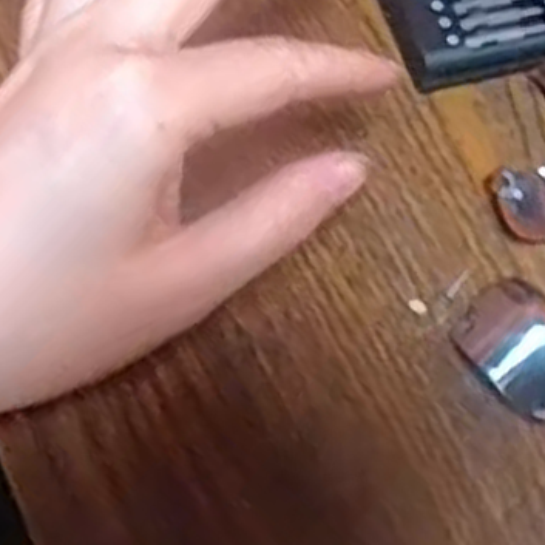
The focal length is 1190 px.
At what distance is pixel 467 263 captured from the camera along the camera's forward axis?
0.329 m

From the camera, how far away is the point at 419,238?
0.332 meters

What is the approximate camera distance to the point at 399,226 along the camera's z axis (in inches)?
13.08

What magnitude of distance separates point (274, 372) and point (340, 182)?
68 millimetres

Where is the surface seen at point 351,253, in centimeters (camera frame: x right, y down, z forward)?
(2.2, -0.5, 32.8)

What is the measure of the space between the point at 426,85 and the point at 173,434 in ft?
0.409

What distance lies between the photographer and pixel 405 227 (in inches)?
13.08

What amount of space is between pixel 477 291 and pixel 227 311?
68 mm

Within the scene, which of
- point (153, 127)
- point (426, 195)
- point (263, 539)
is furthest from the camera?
point (426, 195)

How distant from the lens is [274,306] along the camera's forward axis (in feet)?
1.047

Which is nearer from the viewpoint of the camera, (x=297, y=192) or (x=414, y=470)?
(x=297, y=192)

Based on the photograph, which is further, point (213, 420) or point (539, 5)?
point (539, 5)

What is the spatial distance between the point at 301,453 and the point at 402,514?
0.096 feet

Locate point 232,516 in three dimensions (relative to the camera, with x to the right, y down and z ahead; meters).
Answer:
(-0.009, 0.059, 0.301)

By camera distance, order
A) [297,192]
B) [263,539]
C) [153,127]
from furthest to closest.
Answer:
[263,539], [297,192], [153,127]

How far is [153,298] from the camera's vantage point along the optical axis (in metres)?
0.249

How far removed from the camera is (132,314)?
249 millimetres

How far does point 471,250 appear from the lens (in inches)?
13.02

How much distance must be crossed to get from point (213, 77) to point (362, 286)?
0.101m

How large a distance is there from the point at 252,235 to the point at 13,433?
0.301ft

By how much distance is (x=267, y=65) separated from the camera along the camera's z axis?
0.249 meters

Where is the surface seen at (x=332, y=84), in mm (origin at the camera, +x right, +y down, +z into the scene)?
(13, -42, 264)

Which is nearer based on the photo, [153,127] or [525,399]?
[153,127]
